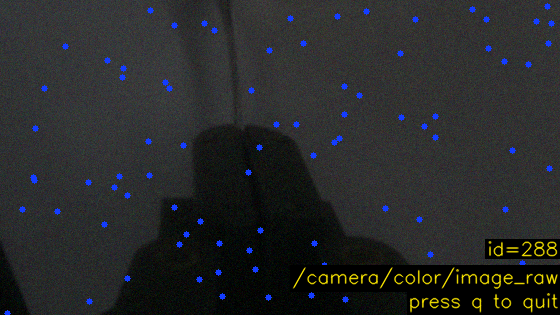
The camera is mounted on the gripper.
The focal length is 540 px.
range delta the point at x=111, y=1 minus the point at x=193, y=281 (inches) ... 2.0
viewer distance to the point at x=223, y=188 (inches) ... 3.3
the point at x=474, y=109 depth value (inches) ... 5.3
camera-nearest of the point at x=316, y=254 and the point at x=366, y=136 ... point at x=316, y=254
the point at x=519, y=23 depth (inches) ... 5.5
